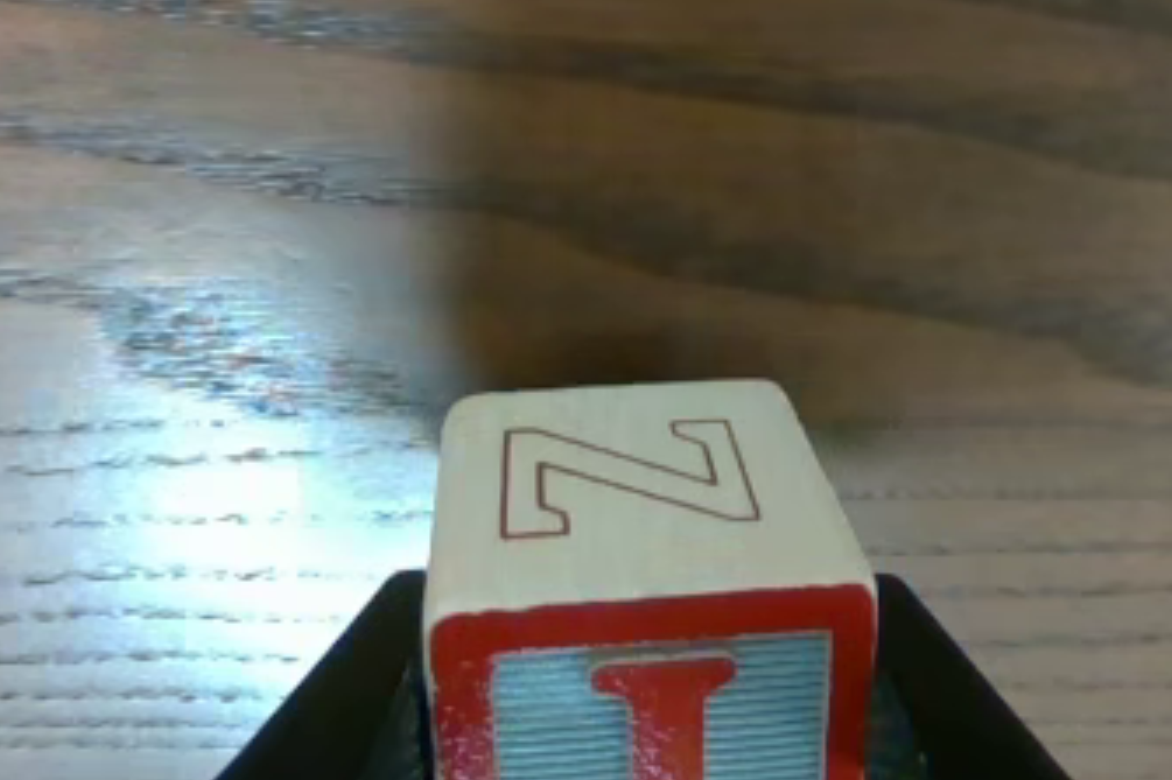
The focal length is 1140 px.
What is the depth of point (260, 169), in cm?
10.5
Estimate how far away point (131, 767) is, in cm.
12.1
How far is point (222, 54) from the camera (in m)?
0.10
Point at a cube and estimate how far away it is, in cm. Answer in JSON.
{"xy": [652, 582], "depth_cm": 7.4}
